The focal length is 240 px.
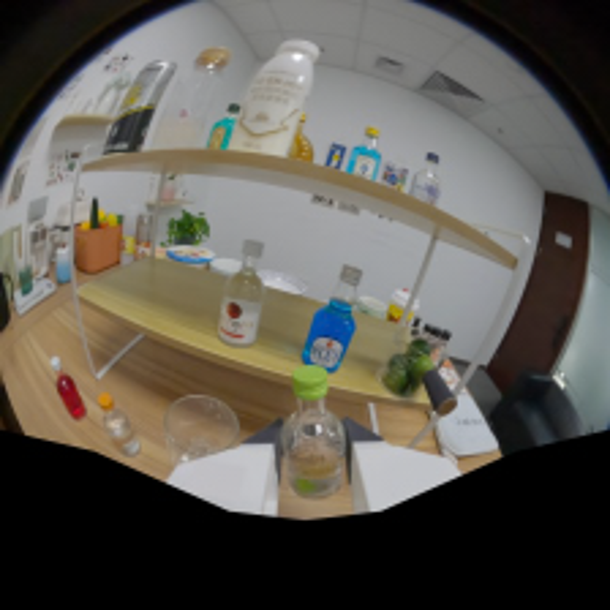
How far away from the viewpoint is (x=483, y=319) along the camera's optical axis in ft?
6.761

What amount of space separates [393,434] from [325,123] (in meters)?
2.090

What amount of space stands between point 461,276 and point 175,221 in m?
2.399

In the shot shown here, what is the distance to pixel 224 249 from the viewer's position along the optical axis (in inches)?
78.33

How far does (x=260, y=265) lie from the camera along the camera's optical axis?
2031mm

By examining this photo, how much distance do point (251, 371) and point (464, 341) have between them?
269.0cm

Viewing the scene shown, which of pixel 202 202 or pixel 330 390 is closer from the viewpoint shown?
pixel 330 390

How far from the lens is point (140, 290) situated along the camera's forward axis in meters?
0.259

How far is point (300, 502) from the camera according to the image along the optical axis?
21.5 cm

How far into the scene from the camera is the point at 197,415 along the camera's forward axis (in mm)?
188

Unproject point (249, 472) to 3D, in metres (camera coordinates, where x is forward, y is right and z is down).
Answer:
(0.071, -0.021, 0.061)

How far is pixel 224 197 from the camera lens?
181.4cm

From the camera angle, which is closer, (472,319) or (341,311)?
(341,311)

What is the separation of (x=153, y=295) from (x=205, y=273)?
0.117 metres

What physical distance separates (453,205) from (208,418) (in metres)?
2.286

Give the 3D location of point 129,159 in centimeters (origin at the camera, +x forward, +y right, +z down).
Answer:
(13.4, -15.9, -13.3)

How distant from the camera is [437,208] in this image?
5.42 inches

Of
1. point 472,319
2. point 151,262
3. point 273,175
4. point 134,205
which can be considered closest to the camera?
point 273,175

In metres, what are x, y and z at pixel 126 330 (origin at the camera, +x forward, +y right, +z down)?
(0.393, -0.374, 0.051)

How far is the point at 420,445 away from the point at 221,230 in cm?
206.0

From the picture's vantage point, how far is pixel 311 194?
1774 millimetres

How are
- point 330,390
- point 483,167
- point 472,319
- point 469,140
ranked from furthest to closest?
point 472,319 → point 483,167 → point 469,140 → point 330,390

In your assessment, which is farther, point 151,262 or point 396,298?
point 396,298
